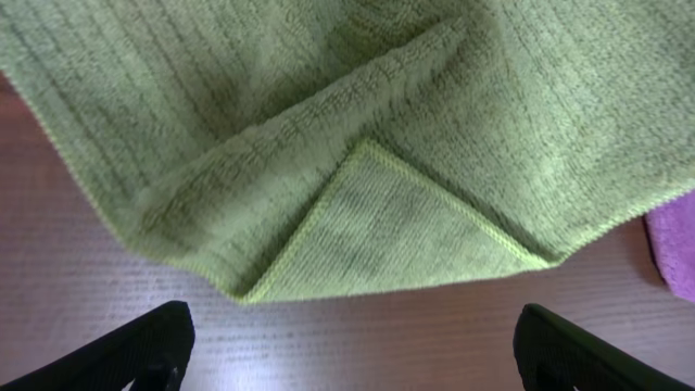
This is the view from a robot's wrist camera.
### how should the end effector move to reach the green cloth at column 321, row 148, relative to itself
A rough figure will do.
0 in left, 1 in up and 2 in forward.

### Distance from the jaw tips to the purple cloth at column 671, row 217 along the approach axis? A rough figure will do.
Approx. 4 in.

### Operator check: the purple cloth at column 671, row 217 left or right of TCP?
Looks like right.

